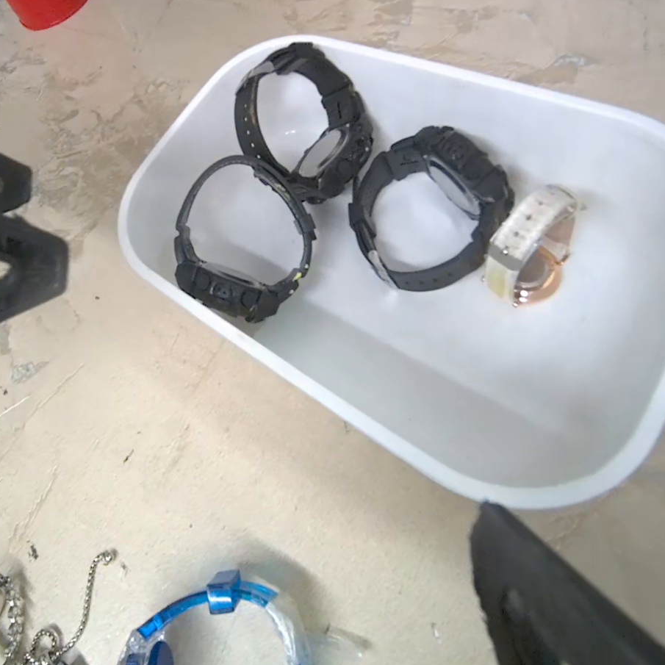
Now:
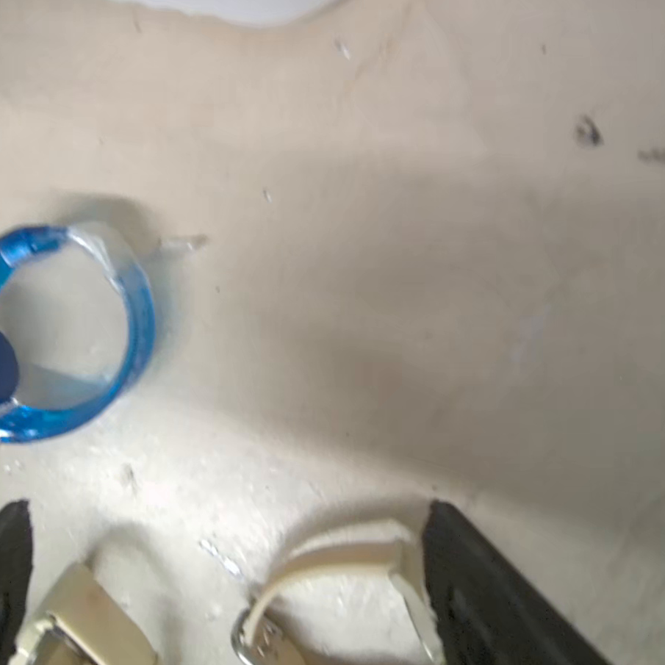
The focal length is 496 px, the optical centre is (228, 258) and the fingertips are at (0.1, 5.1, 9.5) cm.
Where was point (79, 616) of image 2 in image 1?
out of view
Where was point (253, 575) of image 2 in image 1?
out of view
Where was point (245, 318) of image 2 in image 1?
out of view
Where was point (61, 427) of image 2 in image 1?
out of view
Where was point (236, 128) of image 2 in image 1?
[416, 551]
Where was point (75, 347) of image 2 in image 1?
out of view
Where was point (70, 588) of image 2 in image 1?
out of view
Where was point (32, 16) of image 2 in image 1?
[264, 381]
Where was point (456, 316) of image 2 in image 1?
out of view
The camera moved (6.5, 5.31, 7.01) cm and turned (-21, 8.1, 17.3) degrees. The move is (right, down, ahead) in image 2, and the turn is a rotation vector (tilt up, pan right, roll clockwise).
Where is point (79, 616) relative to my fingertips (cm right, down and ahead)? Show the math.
Match in image 1: out of view, so can't triangulate
Depth ~ 15.4 cm
Right of the camera ~ -4.6 cm
Down from the camera ~ 10.4 cm
Offset = (right, down, depth) - fingertips = (-4.6, 10.4, 15.4) - (0.1, 5.1, 9.5) = (-4.7, 5.3, 5.9) cm
Between the fingers? no
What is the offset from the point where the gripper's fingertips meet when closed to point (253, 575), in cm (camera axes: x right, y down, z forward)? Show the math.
Match in image 1: out of view, so can't triangulate
Depth ~ 16.9 cm
Right of the camera ~ 0.9 cm
Down from the camera ~ 10.1 cm
Offset = (right, down, depth) - fingertips = (0.9, 10.1, 16.9) - (0.1, 5.1, 9.5) = (0.8, 5.0, 7.4) cm
Between the fingers? no
